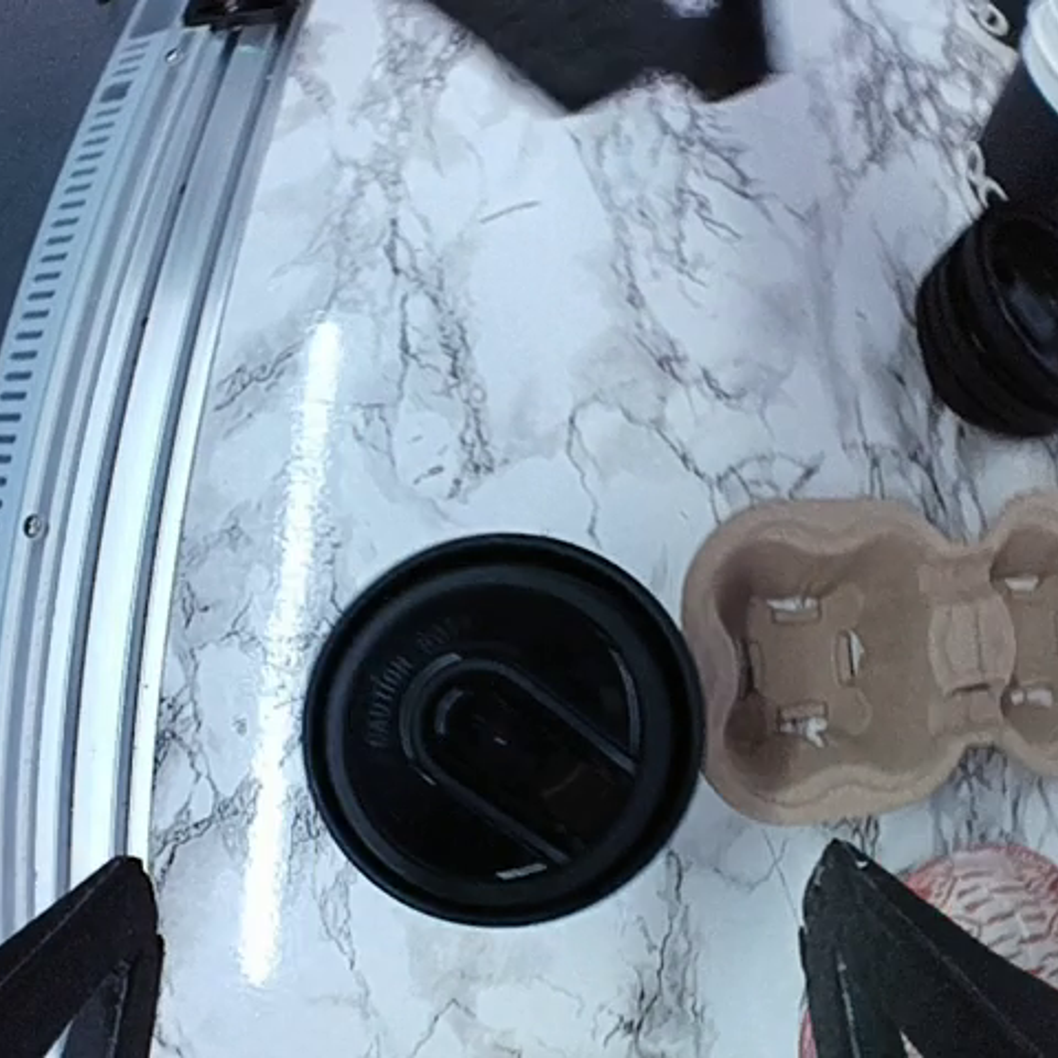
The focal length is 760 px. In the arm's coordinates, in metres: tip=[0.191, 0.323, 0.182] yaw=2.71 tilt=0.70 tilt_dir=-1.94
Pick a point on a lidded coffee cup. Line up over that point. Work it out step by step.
Lidded coffee cup: pixel (501, 757)
Where the gripper would land: (497, 843)
Offset right in the picture ~ 0.001 m
Offset up in the picture ~ 0.018 m
Picture right, in the arm's axes = (cos(yaw), sin(yaw)) = (cos(2.71), sin(2.71)) = (-0.908, 0.418)
Picture up, in the arm's axes = (-sin(yaw), cos(yaw)) = (-0.418, -0.908)
Move = offset right * picture right + offset up * picture up = 0.001 * (-0.908, 0.418) + 0.018 * (-0.418, -0.908) = (-0.008, -0.016) m
Target = tip + move = (0.191, 0.323) + (-0.008, -0.016) = (0.183, 0.307) m
Length of the move = sqrt((-0.008)**2 + (-0.016)**2) = 0.018 m
Lined up already (within 0.02 m)? 0.018 < 0.02, so yes
